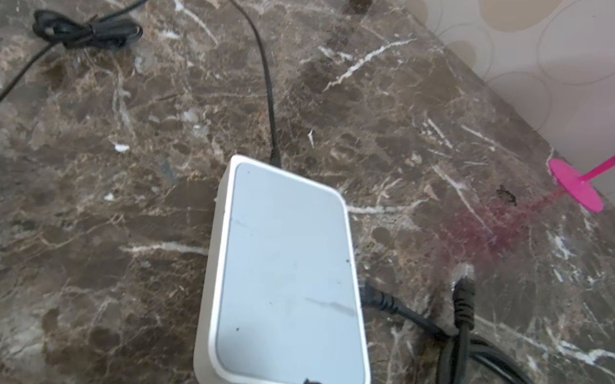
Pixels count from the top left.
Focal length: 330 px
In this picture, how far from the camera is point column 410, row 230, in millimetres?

about 248 mm

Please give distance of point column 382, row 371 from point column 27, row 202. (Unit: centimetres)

about 18.1 cm

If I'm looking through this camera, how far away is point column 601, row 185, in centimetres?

about 56.0 cm

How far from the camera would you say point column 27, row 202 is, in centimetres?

about 12.1 cm

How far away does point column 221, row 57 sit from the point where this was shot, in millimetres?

about 254 mm

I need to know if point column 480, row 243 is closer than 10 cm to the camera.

no

